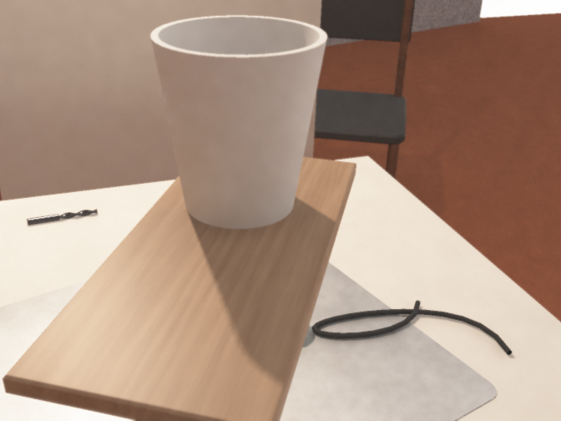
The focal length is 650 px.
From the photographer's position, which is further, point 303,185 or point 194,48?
point 303,185

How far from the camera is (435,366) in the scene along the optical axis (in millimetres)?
560

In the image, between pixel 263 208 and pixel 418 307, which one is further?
pixel 418 307

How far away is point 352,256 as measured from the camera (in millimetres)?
713

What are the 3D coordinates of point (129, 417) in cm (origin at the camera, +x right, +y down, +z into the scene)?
(-4.6, 6.3, 19.6)

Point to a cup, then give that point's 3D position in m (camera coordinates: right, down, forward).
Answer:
(239, 112), at (-0.016, -0.038, 0.253)

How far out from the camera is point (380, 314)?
2.030 feet

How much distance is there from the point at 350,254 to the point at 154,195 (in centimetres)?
27.1

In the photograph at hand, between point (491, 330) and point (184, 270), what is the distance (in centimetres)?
42.0

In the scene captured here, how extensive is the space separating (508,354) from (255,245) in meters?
0.384

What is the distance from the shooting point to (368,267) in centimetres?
69.5

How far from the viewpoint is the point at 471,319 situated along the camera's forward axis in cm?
61.1

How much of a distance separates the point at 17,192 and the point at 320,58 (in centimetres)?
89.7

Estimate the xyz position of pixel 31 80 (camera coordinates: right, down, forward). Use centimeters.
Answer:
(-37.6, -19.6, 97.3)

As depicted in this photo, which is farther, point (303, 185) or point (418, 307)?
point (418, 307)

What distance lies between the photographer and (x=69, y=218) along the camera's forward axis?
0.769 m

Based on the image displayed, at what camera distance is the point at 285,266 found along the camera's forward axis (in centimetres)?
26.2

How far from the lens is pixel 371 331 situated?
591 mm
